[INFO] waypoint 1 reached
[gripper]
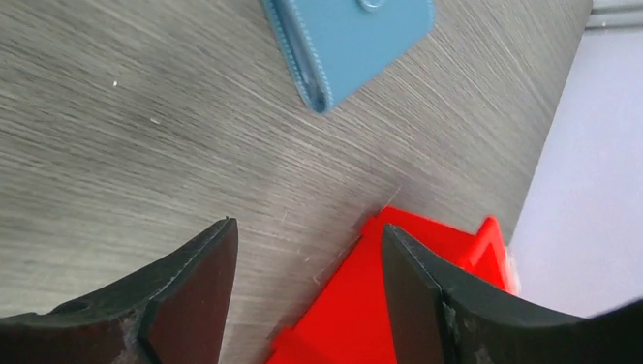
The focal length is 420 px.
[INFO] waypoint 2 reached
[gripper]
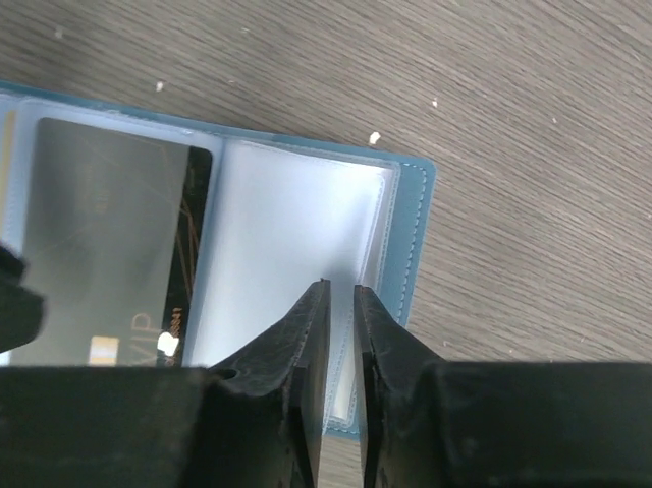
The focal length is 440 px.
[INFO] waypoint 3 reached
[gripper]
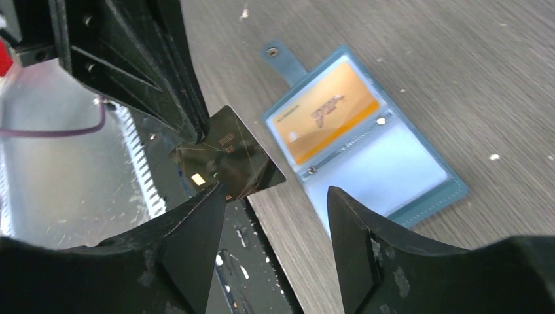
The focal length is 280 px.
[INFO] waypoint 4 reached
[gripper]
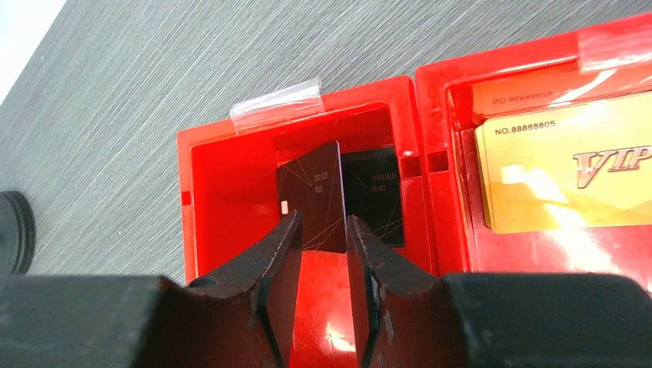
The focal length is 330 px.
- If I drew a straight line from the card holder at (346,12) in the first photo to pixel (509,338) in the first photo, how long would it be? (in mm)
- 195 mm
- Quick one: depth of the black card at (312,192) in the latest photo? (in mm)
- 192 mm
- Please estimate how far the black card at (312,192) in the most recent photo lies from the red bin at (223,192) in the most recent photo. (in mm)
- 49 mm
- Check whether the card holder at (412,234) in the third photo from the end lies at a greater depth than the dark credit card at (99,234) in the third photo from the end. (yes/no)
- yes
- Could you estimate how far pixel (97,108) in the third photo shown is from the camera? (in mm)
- 428 mm
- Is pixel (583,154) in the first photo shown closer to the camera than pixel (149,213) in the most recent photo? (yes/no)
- no
